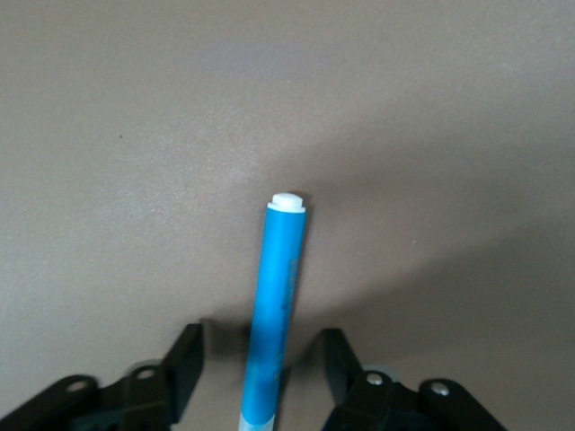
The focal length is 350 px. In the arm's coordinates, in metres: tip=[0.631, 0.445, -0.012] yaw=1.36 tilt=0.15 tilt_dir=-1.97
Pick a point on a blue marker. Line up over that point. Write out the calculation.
Blue marker: at (286, 211)
Where the gripper would land: (266, 343)
Error right in the image ≈ 0.013 m
Error up in the image ≈ 0.064 m
Image right, in the arm's axes = (cos(yaw), sin(yaw)) = (cos(1.36), sin(1.36)) = (0.209, 0.978)
Image up, in the arm's axes = (-sin(yaw), cos(yaw)) = (-0.978, 0.209)
Move = error right · image right + error up · image up = 0.013 · (0.209, 0.978) + 0.064 · (-0.978, 0.209) = (-0.060, 0.026) m
Target = tip + move = (0.631, 0.445) + (-0.060, 0.026) = (0.571, 0.471) m
Length of the move = √((-0.060)² + 0.026²) = 0.065 m
Already lined up (within 0.02 m)? 0.065 ≥ 0.02, so no
